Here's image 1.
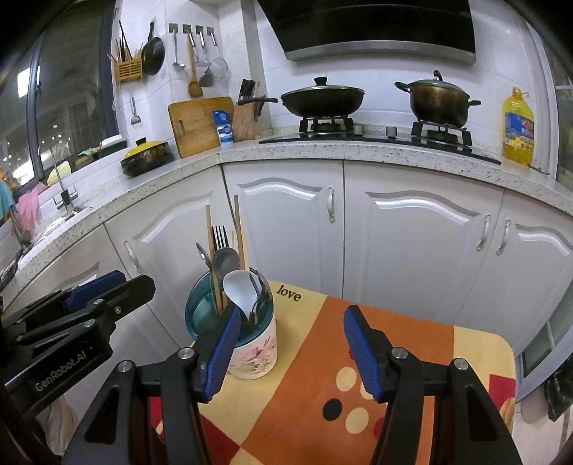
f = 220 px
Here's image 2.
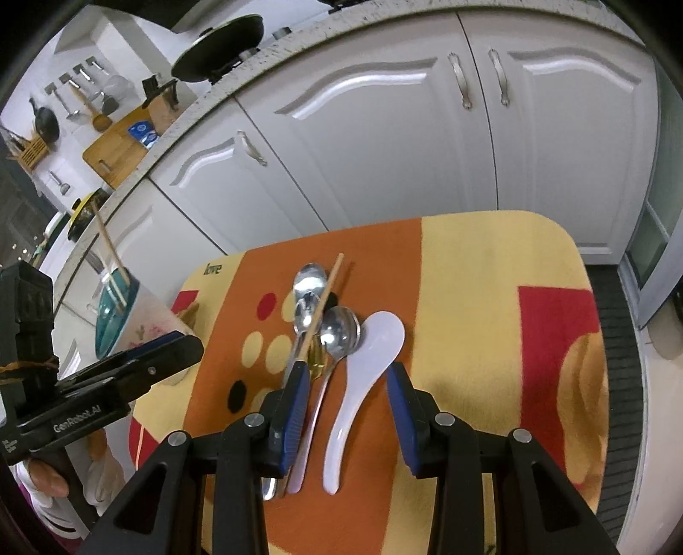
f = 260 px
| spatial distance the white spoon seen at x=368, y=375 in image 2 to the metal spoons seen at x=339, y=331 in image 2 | 0.04 meters |
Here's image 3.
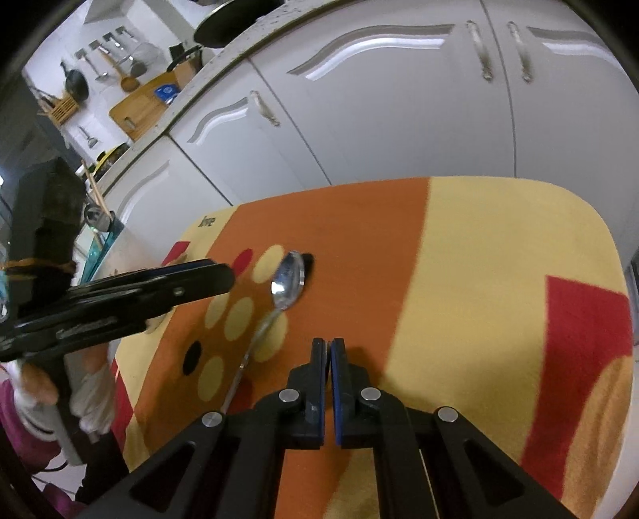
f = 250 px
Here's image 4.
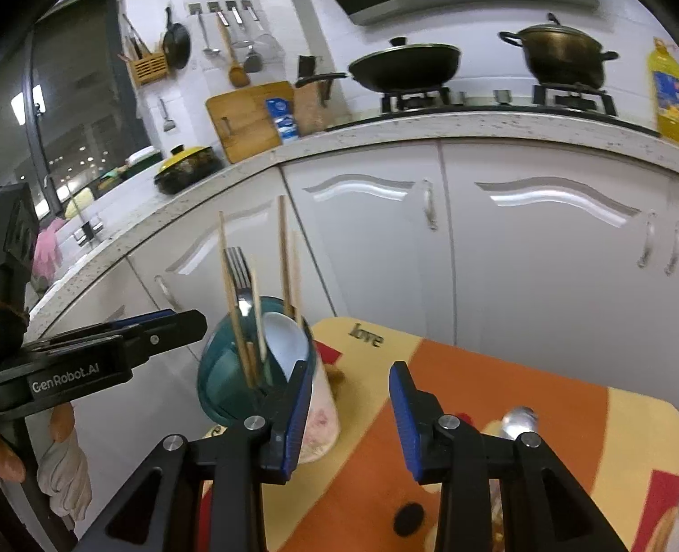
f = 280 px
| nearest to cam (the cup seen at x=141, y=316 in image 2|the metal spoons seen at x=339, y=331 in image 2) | the metal spoons |
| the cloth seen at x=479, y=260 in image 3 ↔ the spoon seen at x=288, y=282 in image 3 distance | 0.13 meters |
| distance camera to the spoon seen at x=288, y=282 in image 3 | 0.18 meters |
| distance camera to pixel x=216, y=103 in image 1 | 0.91 meters |
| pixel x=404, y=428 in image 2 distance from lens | 0.08 meters |
